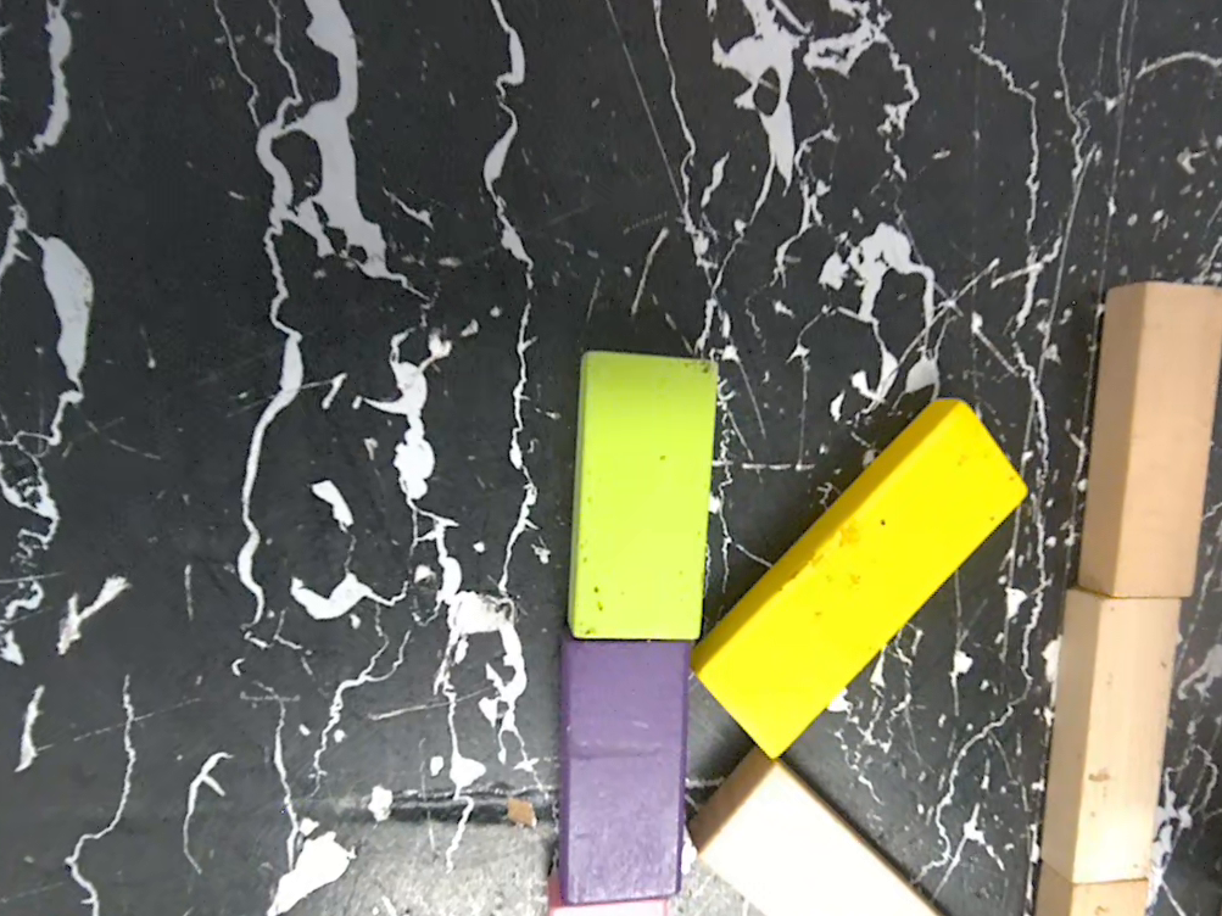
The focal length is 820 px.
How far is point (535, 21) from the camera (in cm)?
18.1
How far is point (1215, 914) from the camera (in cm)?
25.5
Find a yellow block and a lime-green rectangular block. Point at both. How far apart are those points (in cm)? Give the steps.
Yellow block: pixel (930, 498), depth ≈ 19.9 cm
Lime-green rectangular block: pixel (646, 397), depth ≈ 18.2 cm
Difference across the image ≈ 7.2 cm
Depth difference = 19.9 − 18.2 = 1.7 cm
Straight-line distance = √(difference across the image² + depth difference²) = √(7.2² + 1.7²) = 7.4 cm
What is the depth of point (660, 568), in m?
0.188
